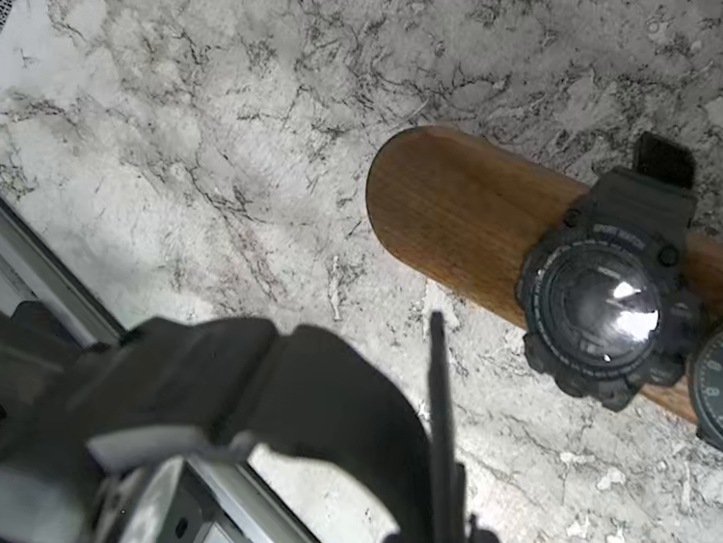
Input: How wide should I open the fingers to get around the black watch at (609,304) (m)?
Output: 0.047 metres
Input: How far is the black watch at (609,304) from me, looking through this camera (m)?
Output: 0.190 metres
